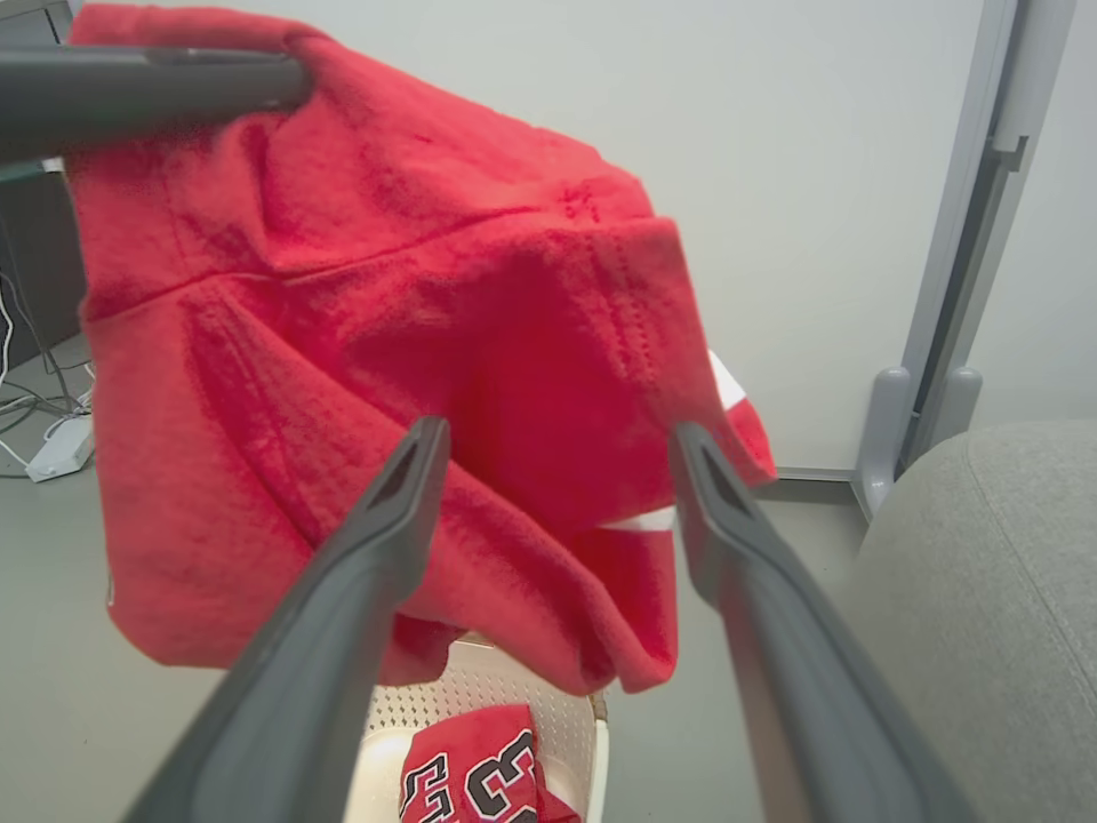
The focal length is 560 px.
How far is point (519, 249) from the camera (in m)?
0.107
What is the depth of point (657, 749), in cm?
55.5
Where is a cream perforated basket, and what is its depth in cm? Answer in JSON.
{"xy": [477, 685], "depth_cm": 52.6}
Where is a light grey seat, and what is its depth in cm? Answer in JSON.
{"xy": [1091, 593], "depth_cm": 27.0}
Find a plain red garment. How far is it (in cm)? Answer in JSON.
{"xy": [385, 320], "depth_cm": 11.6}
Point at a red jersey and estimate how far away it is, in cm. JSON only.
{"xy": [477, 773], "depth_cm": 47.2}
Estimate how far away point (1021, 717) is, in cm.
25.8
